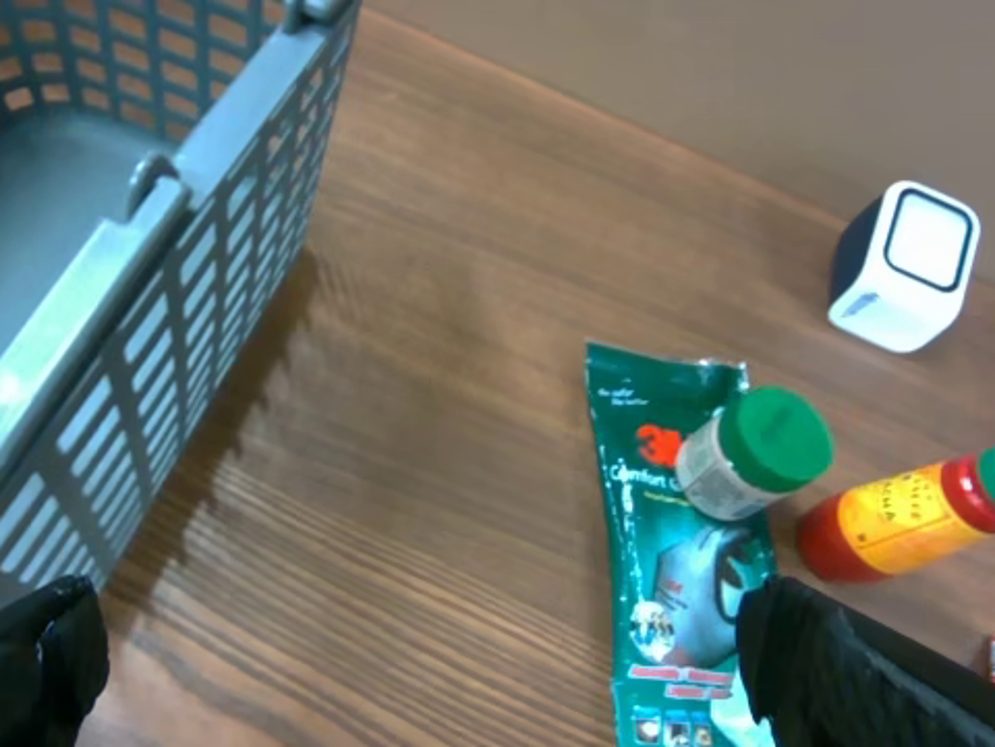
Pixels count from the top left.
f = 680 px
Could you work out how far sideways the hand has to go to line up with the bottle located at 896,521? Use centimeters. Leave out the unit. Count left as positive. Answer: -28.7
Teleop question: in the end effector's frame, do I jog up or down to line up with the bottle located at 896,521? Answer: down
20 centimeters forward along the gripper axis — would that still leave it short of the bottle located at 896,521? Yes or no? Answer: Yes.
